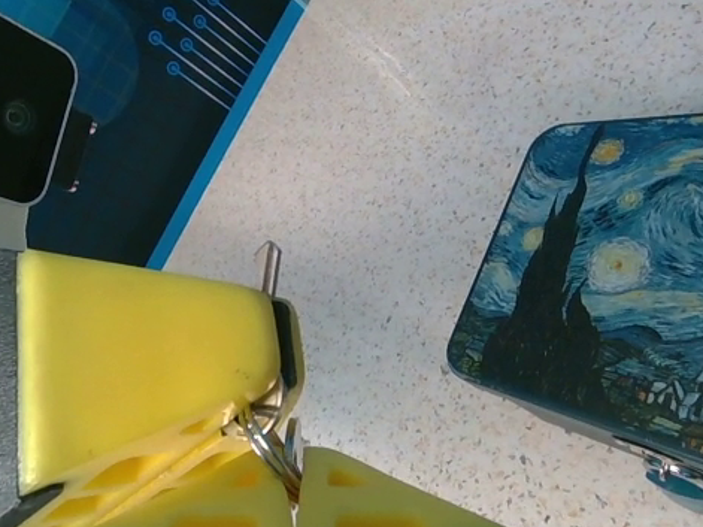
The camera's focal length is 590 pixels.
1. Looking at the image, does the starry-night box @ <623, 278> sit to the right of the end effector? True or false?
true
2. For the gripper to line up with the padlock @ <690, 485>, what vertical move in the gripper's own frame is needed, in cm? Count up as positive.
-9.5
3. What's the distance from my viewpoint to the starry-night box @ <623, 278>, in cm?
21.9
4. find the forward offset of the padlock @ <690, 485> from the fingertips along the gripper's pointing direction
In cm, please.
8.7
